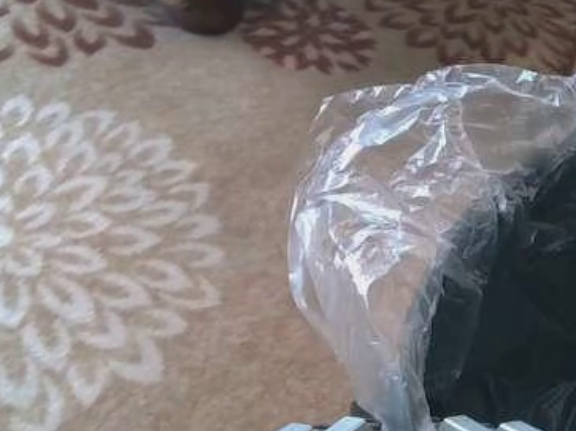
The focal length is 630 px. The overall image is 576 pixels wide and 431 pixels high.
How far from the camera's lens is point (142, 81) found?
2.950 ft

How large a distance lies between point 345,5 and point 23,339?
78.1 centimetres

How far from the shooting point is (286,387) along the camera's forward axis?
0.606 m

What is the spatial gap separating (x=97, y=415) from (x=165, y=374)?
0.070 metres

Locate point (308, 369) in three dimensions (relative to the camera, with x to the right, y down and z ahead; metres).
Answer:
(0.021, 0.156, 0.623)

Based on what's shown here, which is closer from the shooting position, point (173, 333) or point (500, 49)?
point (173, 333)

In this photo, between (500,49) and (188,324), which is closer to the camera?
(188,324)

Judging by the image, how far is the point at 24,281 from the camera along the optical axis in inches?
25.90

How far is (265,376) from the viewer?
0.612m

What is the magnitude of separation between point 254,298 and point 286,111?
325 mm

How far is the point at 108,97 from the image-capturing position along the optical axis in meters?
0.866

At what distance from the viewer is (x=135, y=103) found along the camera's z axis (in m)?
0.866

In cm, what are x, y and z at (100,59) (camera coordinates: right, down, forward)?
(-25.4, -21.3, 91.9)

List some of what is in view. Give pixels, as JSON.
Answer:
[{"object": "clear crinkled bag", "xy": [392, 195]}]

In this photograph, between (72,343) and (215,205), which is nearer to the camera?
(72,343)

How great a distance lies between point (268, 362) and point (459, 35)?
2.454ft

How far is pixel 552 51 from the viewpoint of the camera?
112.3 cm

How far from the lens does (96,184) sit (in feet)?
2.486
